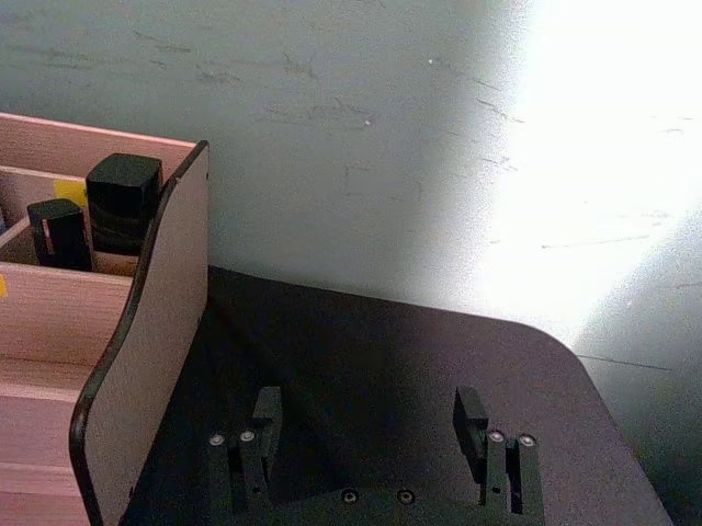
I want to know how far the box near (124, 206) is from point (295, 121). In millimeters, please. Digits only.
170
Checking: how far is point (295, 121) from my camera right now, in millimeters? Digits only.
338
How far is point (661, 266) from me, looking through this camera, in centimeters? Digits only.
39.4
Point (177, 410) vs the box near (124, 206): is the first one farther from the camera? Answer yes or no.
yes
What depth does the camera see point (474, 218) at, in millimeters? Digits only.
376
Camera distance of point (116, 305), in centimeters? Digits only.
21.1
